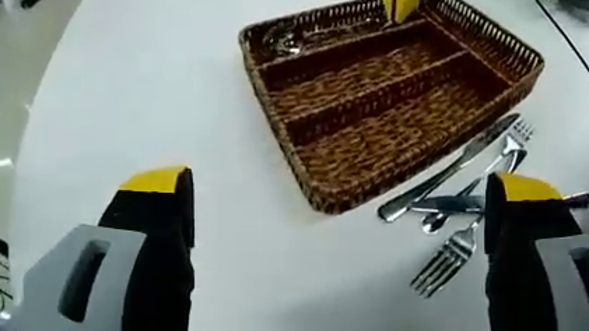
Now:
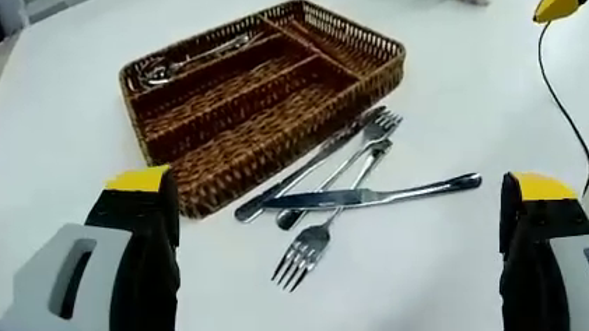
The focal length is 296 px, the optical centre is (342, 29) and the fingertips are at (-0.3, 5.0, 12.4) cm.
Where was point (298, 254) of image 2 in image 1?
[444, 260]
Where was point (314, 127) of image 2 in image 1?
[467, 129]
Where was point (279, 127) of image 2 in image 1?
[424, 122]
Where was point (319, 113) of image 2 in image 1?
[478, 116]
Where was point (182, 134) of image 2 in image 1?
[324, 117]
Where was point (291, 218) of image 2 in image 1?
[438, 221]
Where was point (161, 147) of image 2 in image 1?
[298, 128]
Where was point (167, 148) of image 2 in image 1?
[302, 130]
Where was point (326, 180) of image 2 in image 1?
[468, 184]
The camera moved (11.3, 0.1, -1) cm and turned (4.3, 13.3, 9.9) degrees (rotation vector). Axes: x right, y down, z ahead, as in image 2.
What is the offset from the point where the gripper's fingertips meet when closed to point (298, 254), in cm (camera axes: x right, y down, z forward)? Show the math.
Match in image 1: (444, 260)
Lens distortion: too large to triangulate
Estimated depth ≈ 19.6 cm
Right of the camera ≈ -3.8 cm
Down from the camera ≈ 19.2 cm
Offset = (right, down, depth) − fingertips = (-3.8, 19.2, 19.6) − (-0.3, 5.0, 12.4) = (-3.5, 14.2, 7.2) cm
Would closing now pinch that exact spot? no
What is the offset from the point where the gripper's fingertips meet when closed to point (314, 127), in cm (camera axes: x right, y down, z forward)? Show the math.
Match in image 1: (467, 129)
Lens distortion: too large to triangulate
Estimated depth ≈ 30.1 cm
Right of the camera ≈ -3.1 cm
Down from the camera ≈ 10.4 cm
Offset = (right, down, depth) − fingertips = (-3.1, 10.4, 30.1) − (-0.3, 5.0, 12.4) = (-2.8, 5.4, 17.7) cm
Would closing now pinch that exact spot? no
